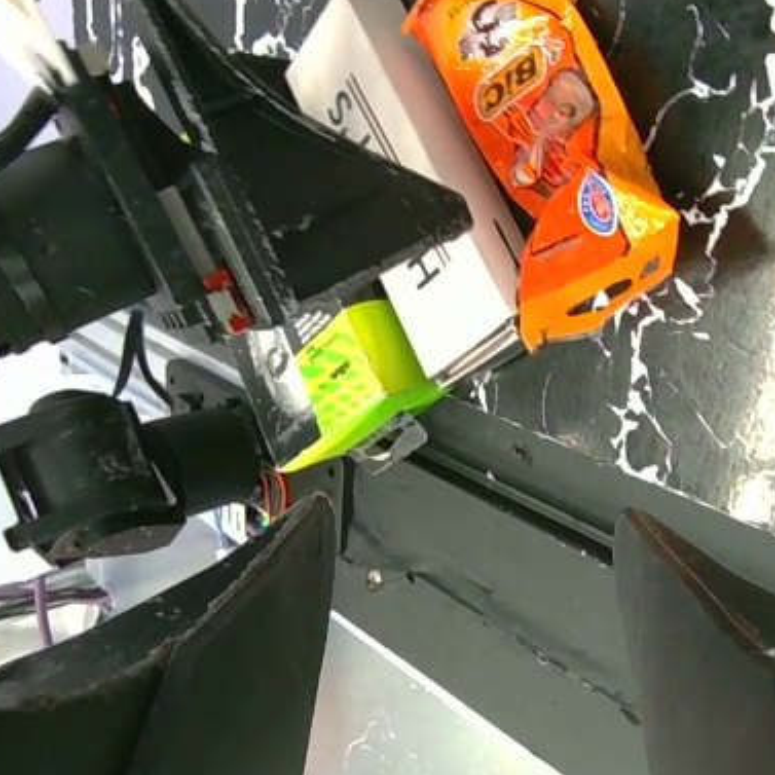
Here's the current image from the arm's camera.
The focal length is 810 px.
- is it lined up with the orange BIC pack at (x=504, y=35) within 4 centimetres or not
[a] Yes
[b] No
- [a] Yes
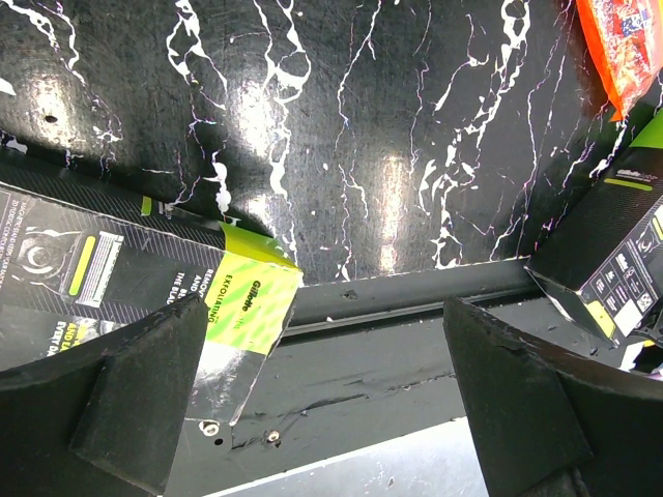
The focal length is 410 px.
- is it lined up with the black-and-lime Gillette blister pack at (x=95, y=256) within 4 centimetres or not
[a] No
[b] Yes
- [a] No
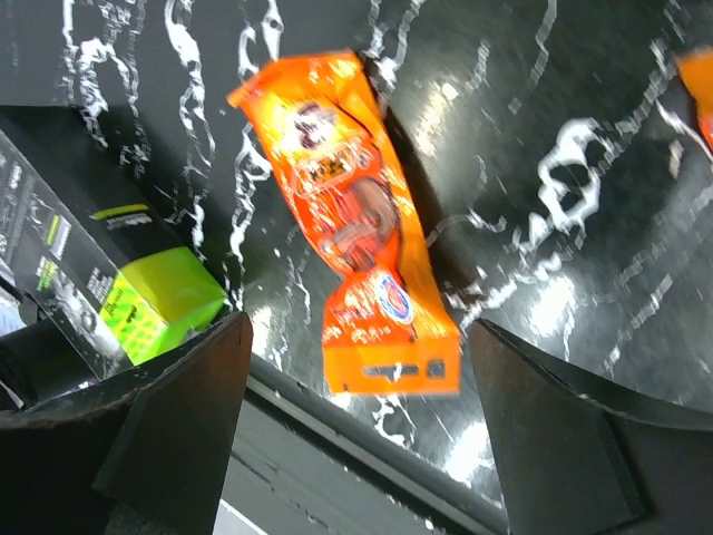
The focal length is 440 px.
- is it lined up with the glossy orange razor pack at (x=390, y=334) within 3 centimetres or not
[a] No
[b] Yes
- [a] No
